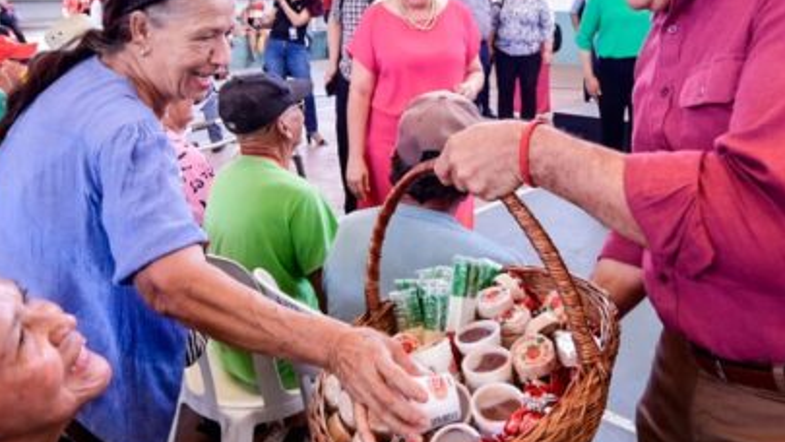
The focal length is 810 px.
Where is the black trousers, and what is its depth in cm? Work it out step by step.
Position in the image: (342, 136)
Edges: (338, 76), (349, 212)
Apparent span = √((349 − 338)² + (212 − 76)²) = 136 px
Real span ≈ 52.5 cm
Depth = focal length × real span ÷ apparent span = 810 × 52.5 ÷ 136 = 312.7 cm
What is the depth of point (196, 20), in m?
1.089
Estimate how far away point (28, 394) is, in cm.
81.7
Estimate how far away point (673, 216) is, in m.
0.702
